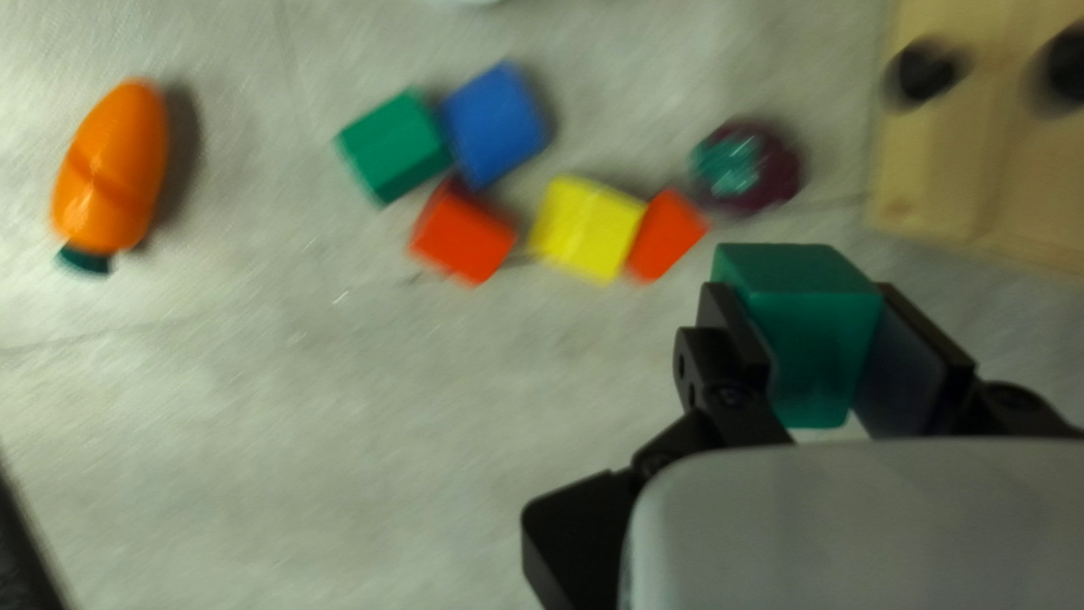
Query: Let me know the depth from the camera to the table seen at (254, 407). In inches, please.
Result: 12.7 inches
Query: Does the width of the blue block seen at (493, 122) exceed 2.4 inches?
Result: no
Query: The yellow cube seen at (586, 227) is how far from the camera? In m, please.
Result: 0.296 meters
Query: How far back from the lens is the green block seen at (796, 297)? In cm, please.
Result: 14.2 centimeters
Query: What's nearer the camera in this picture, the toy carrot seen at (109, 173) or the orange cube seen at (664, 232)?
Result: the toy carrot
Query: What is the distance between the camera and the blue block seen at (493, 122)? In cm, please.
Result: 27.3 centimeters
